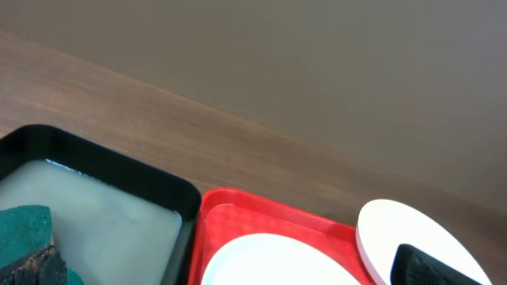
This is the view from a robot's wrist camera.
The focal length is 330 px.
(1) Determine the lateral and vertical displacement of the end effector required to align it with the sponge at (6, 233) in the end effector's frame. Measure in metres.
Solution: 0.151 metres to the left; 0.078 metres down.
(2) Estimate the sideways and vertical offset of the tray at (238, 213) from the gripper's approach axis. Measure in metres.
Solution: 0.011 metres to the right; 0.166 metres down.
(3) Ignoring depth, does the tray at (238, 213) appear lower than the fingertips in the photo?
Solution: No.
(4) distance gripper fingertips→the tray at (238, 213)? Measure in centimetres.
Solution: About 29.2 centimetres.
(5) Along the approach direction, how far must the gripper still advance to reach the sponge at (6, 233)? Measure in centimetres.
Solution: About 10.2 centimetres.
